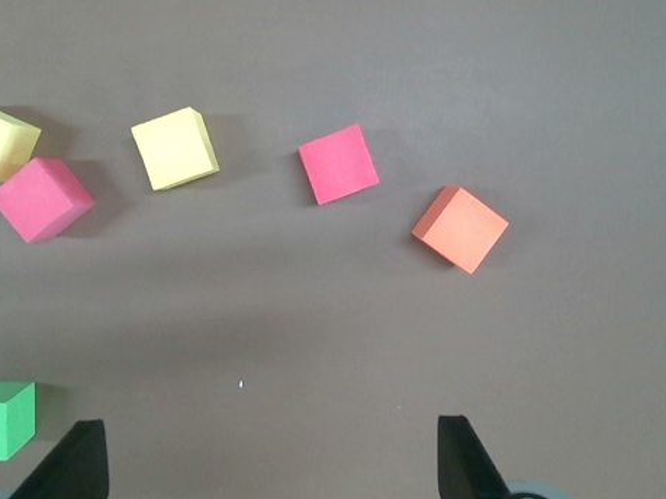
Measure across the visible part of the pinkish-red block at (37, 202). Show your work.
Real size ~ 7.4 cm
Edge pixels: (12, 224), (72, 174)
Size in pixels = sqrt((72 - 12)**2 + (224 - 174)**2) = 78 px
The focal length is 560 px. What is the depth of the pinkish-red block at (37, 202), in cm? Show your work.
Distance from the camera = focal length * real size / size in pixels = 560 * 7.4 / 78 = 53.1 cm
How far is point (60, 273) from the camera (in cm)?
59.9
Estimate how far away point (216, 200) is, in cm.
59.3
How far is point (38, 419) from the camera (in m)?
0.61
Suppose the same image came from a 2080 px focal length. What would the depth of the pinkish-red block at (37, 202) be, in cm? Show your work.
Distance from the camera = focal length * real size / size in pixels = 2080 * 7.4 / 78 = 197.3 cm
